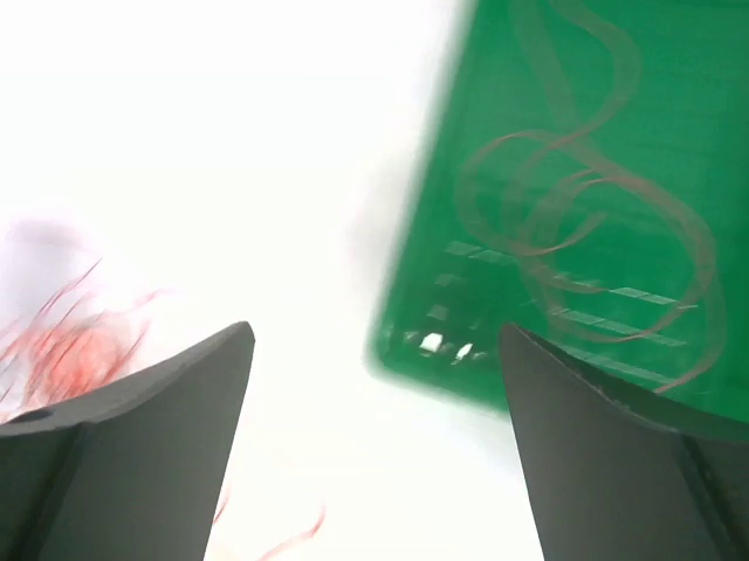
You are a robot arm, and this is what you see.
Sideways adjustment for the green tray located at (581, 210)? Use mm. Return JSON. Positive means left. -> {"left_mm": -158}
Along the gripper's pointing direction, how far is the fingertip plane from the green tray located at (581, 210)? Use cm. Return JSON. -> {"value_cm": 18.1}
